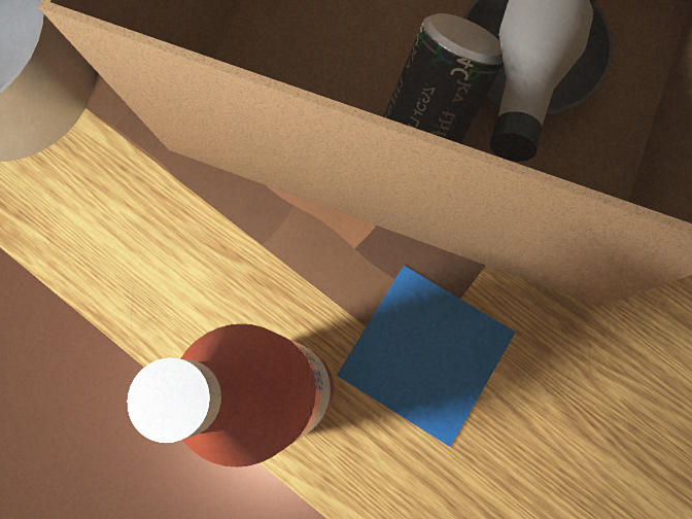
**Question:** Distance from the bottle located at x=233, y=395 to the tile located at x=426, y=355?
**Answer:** around 0.281 m

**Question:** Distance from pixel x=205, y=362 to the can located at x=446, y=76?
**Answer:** around 0.280 m

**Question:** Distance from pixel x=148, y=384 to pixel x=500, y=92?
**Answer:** around 0.430 m

